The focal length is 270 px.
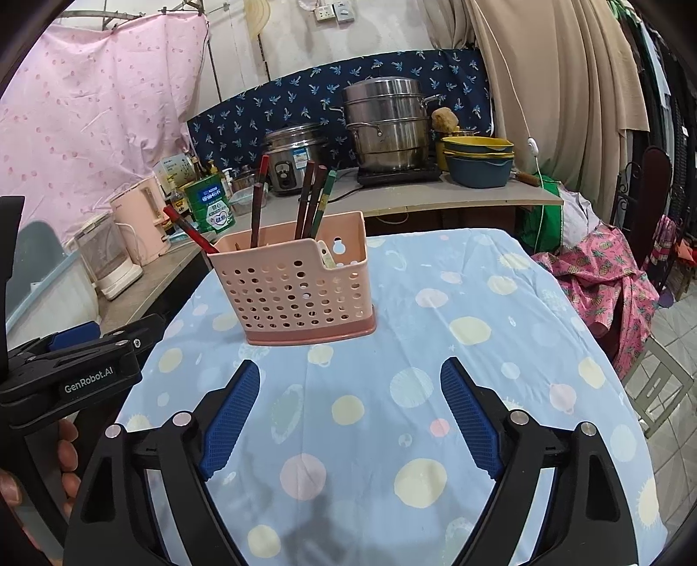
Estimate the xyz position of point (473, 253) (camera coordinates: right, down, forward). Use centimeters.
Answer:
(23.2, -7.4, 46.9)

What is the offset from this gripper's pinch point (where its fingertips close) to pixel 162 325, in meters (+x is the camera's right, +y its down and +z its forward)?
(-0.127, -0.015, 0.019)

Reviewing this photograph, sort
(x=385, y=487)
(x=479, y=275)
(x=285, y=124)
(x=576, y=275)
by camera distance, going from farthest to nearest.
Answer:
1. (x=285, y=124)
2. (x=576, y=275)
3. (x=479, y=275)
4. (x=385, y=487)

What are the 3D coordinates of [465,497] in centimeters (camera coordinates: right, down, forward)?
(9.7, 17.4, 16.4)

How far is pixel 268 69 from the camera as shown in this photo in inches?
36.76

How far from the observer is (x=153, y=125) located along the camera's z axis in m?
0.771

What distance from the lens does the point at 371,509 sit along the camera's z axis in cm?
17.4

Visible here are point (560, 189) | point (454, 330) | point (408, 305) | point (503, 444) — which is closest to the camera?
point (503, 444)

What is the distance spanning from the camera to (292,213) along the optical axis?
0.776m

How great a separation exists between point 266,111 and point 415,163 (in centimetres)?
74.4

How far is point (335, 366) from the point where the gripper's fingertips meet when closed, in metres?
0.192

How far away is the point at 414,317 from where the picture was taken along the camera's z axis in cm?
35.8

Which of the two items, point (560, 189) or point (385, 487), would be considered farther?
point (560, 189)

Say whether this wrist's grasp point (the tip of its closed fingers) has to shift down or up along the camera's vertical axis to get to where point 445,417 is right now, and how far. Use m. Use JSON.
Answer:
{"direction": "down", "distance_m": 0.086}

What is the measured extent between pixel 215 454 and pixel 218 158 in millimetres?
1456

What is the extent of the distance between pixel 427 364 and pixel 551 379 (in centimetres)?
15.3

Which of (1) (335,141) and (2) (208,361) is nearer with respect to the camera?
(2) (208,361)

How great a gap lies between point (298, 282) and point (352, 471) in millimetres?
207

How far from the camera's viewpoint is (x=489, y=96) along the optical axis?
0.793 metres

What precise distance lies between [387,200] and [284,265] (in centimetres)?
51.6

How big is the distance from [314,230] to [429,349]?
18.9cm

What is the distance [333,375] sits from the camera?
0.302 meters

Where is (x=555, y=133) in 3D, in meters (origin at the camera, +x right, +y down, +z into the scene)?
(0.902, -0.703, 0.771)

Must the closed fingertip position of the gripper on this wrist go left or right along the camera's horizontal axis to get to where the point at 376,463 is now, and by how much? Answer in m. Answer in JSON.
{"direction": "right", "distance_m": 0.022}

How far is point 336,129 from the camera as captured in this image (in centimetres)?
104.7

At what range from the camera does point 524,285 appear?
36.5 cm

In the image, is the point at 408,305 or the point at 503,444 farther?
the point at 408,305
